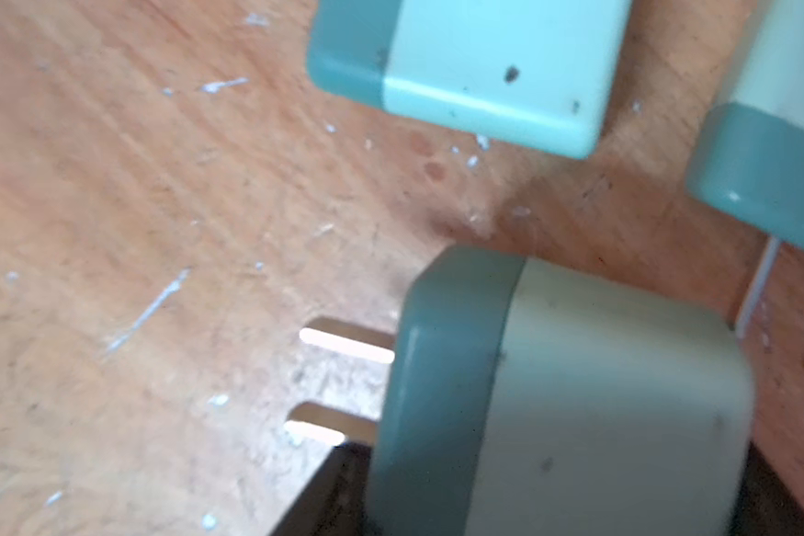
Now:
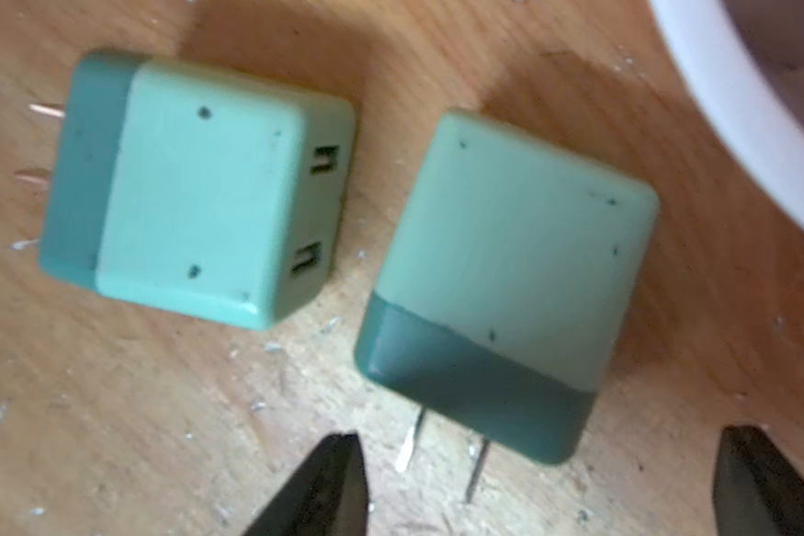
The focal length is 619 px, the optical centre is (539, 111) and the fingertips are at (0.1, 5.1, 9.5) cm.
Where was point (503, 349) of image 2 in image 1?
out of view
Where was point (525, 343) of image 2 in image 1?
out of view
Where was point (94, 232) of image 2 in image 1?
[385, 23]
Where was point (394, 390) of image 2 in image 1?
[758, 225]
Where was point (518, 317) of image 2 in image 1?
out of view
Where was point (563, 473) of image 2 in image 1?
out of view
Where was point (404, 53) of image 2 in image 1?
out of view
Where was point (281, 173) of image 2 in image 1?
out of view
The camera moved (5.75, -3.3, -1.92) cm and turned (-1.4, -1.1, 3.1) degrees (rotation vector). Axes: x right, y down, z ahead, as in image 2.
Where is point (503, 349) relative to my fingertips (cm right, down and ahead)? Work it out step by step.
Same point in image 1: out of view, so can't triangulate
Estimated depth ≈ 10.1 cm
Right of the camera ≈ -0.6 cm
Down from the camera ≈ 3.6 cm
Offset = (right, down, depth) − fingertips = (-0.6, 3.6, 10.1) − (0.1, 5.1, 9.5) = (-0.7, -1.5, 0.6) cm
Would the fingertips close on that exact spot? maybe
